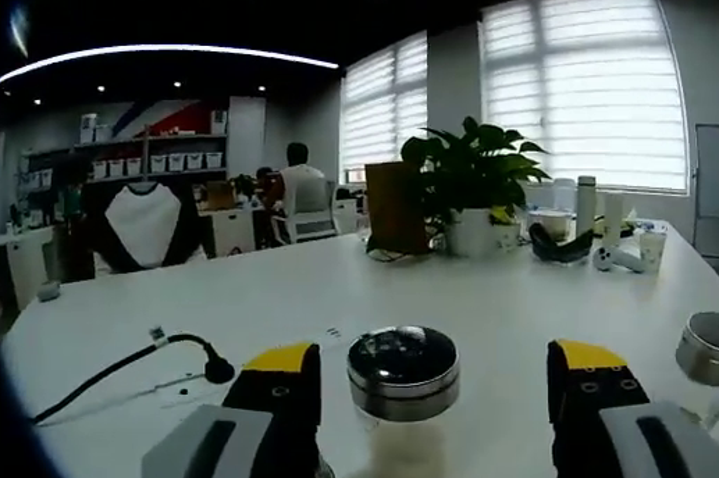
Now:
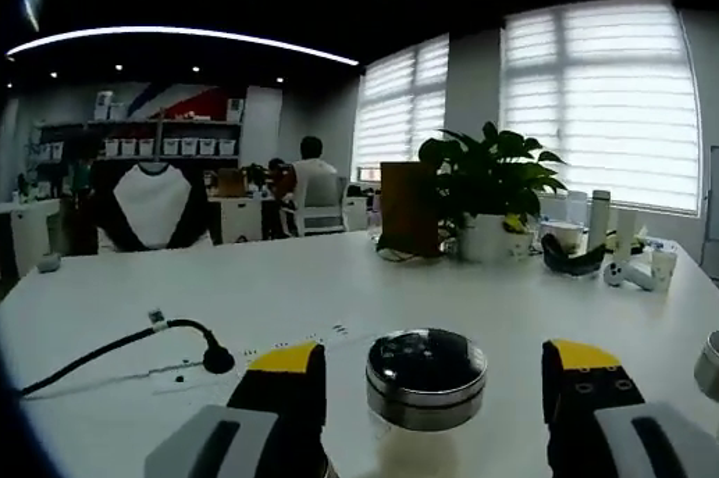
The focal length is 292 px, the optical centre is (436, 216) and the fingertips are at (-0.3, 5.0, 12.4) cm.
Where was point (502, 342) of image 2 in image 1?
[492, 335]
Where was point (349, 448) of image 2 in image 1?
[343, 445]
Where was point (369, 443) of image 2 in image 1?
[360, 440]
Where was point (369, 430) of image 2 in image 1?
[357, 426]
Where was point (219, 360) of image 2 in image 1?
[219, 371]
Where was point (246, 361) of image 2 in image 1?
[242, 365]
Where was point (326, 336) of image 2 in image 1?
[320, 339]
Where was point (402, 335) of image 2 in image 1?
[381, 333]
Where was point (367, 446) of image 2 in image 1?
[359, 443]
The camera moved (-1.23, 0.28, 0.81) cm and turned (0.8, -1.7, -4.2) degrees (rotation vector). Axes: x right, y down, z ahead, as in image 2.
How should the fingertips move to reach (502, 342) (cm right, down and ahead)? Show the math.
In image 1: (492, 335)
Lens distortion: too large to triangulate
Estimated depth ≈ 34.5 cm
Right of the camera ≈ 8.5 cm
Down from the camera ≈ 16.2 cm
Offset = (right, down, depth) − fingertips = (8.5, 16.2, 34.5) − (-0.3, 5.0, 12.4) = (8.8, 11.2, 22.1) cm
Between the fingers? no
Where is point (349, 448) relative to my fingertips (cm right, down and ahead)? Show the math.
In image 1: (343, 445)
Lens distortion: too large to triangulate
Estimated depth ≈ 16.0 cm
Right of the camera ≈ -6.5 cm
Down from the camera ≈ 17.3 cm
Offset = (right, down, depth) − fingertips = (-6.5, 17.3, 16.0) − (-0.3, 5.0, 12.4) = (-6.2, 12.3, 3.6) cm
Between the fingers? no
